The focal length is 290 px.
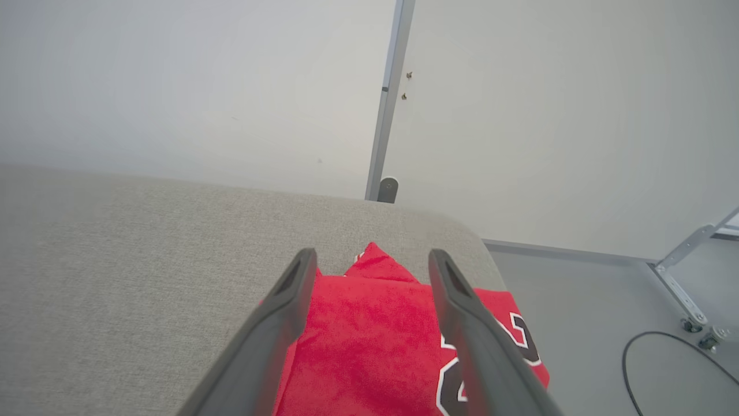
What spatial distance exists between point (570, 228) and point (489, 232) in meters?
0.226

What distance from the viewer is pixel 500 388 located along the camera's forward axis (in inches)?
2.30

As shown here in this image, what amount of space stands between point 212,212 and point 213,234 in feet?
0.137

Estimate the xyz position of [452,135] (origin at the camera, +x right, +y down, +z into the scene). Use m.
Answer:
(0.175, -0.149, 0.591)

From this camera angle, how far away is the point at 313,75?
0.477 metres

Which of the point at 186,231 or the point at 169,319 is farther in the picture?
the point at 186,231

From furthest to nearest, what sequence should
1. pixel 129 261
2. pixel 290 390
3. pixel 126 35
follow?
pixel 126 35 → pixel 129 261 → pixel 290 390

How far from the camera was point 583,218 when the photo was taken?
75.6 centimetres

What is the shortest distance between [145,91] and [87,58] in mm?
90

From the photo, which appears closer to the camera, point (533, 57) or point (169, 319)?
point (169, 319)

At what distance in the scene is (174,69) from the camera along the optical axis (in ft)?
1.483

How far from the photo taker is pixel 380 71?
0.485 meters

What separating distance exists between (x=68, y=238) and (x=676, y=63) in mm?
973

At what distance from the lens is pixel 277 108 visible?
0.508 meters

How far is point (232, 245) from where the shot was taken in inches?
12.46

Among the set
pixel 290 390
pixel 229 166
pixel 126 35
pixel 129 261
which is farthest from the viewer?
pixel 229 166

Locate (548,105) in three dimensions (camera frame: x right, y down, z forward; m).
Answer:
(0.359, -0.202, 0.560)

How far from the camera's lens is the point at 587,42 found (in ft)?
1.583

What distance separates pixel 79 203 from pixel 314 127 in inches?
13.87

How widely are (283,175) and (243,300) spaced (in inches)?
14.42

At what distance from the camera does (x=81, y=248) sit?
0.904 feet

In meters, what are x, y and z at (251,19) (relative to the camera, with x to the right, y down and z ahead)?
(-0.171, -0.274, 0.409)

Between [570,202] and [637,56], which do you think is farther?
[570,202]
